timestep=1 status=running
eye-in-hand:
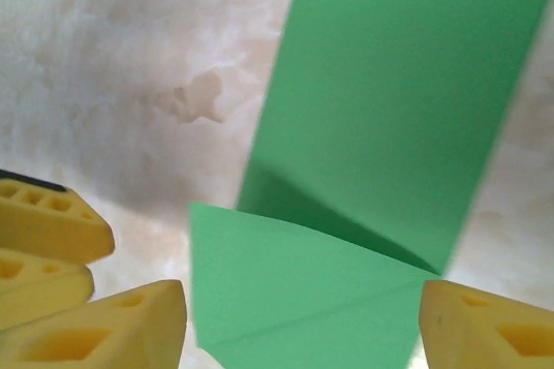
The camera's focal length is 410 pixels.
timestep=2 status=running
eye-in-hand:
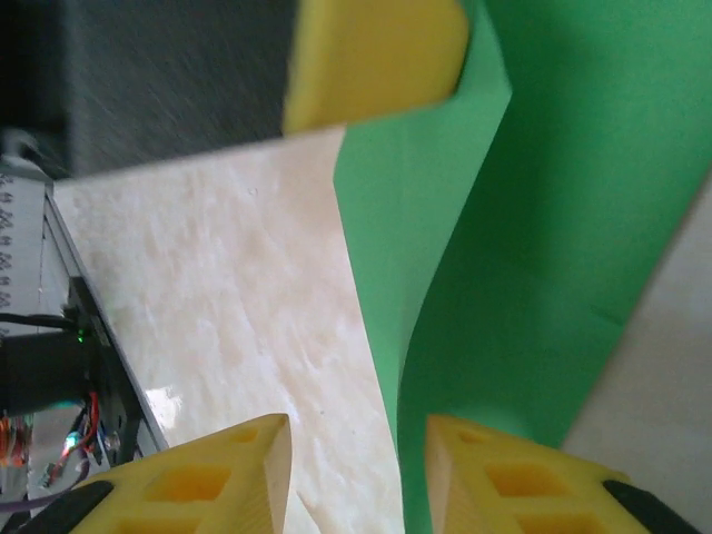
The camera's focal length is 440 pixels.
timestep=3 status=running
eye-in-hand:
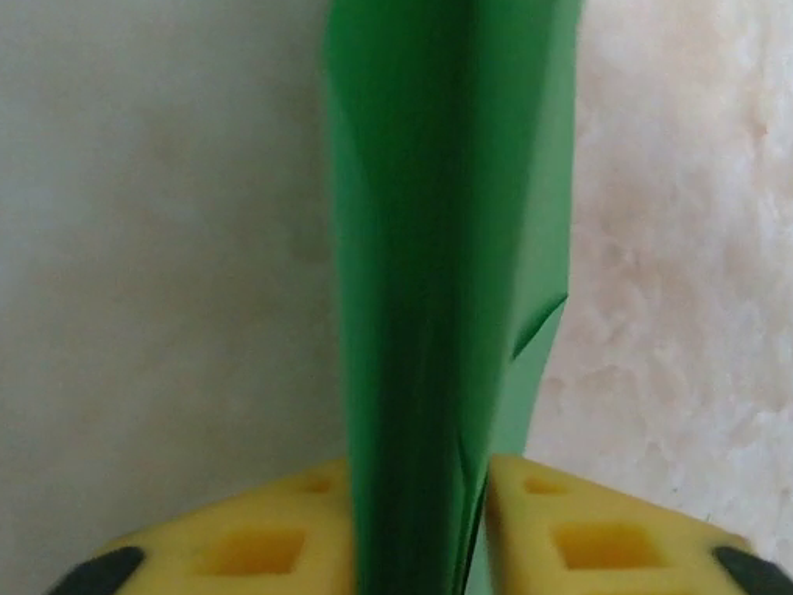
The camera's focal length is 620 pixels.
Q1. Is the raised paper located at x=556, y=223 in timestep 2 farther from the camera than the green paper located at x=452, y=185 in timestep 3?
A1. no

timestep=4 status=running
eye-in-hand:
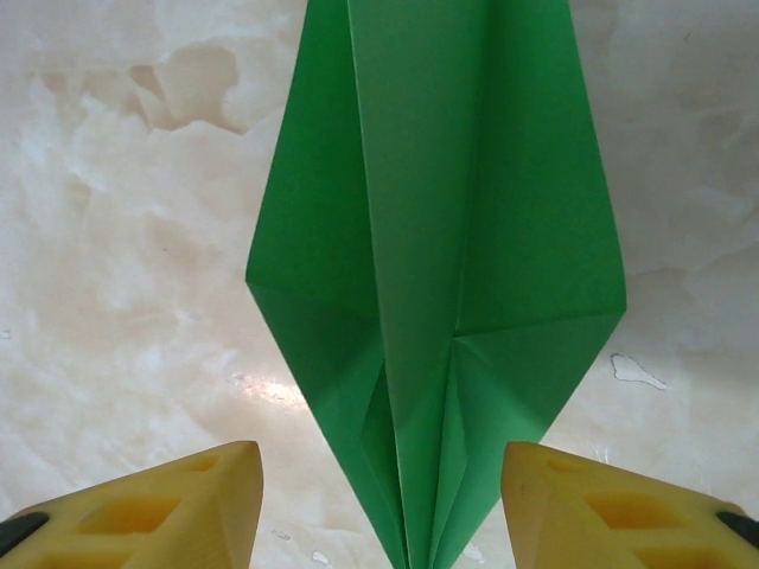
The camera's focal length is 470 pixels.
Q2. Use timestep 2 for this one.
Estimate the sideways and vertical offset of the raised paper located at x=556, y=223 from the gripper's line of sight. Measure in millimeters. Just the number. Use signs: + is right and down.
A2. +42, -41

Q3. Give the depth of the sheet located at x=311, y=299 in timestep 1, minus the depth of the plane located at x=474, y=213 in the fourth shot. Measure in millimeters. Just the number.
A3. 44

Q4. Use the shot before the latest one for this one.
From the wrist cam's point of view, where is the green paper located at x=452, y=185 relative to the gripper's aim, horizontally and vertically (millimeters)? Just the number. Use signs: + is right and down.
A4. +4, -33

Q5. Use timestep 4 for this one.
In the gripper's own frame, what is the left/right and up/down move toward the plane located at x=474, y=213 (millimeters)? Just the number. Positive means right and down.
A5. +25, -37

